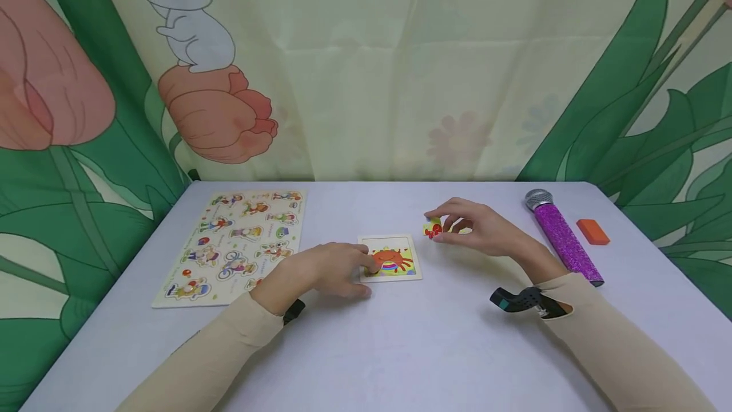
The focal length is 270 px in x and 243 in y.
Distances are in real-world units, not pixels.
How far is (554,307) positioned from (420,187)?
39.6 cm

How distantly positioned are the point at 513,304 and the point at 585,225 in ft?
1.049

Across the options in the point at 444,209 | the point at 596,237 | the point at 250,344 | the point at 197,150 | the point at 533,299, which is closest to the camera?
the point at 250,344

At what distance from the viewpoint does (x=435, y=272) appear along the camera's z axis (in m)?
0.474

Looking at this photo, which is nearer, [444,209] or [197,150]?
[444,209]

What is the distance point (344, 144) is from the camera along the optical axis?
0.613m

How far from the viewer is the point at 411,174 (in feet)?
2.250

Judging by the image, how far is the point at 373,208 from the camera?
600 millimetres

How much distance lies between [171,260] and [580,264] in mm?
728

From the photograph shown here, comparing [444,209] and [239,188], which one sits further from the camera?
[239,188]

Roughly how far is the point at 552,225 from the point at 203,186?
78.3 centimetres

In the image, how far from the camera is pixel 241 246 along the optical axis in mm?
520

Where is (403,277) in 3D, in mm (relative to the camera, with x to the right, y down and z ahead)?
(73, 139, 468)

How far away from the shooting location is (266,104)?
562mm

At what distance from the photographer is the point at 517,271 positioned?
47.2 centimetres

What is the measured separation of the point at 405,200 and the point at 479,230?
237 millimetres

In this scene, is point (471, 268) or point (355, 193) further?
point (355, 193)

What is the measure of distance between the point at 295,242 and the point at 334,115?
0.983 feet

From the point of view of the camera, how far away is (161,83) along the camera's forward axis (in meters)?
0.489

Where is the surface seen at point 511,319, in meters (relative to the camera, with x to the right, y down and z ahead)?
(0.231, 0.194, 0.414)

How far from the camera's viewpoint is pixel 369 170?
674mm

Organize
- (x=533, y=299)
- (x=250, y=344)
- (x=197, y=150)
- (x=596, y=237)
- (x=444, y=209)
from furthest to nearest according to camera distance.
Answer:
(x=197, y=150) > (x=596, y=237) > (x=444, y=209) > (x=533, y=299) > (x=250, y=344)

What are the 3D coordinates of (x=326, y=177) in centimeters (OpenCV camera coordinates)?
(-9.3, -8.0, 68.4)
